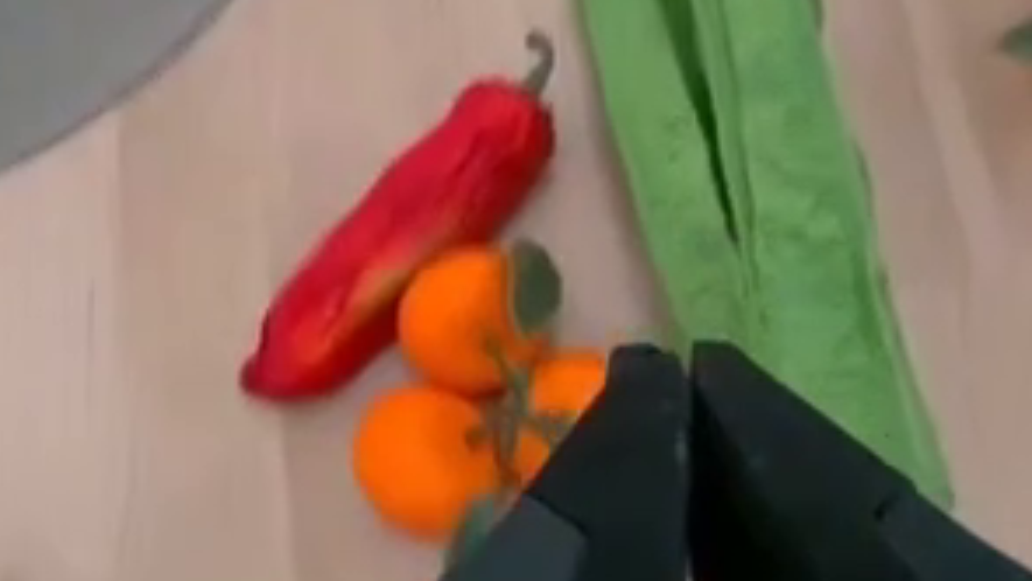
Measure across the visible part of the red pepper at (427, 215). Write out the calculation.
True size ≈ 12.0 cm
Edge pixels: (255, 394), (540, 99)
Size in the image = sqrt((540 - 255)^2 + (394 - 99)^2) = 410 px
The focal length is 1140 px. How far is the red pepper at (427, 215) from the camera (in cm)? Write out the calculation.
Distance = focal length * true size / size in the image = 1140 * 12.0 / 410 = 33.4 cm
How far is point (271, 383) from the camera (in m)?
0.33
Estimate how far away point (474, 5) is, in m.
0.39
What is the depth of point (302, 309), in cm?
32.8
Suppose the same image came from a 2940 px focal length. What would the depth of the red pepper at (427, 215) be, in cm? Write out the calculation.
Distance = focal length * true size / size in the image = 2940 * 12.0 / 410 = 86.0 cm
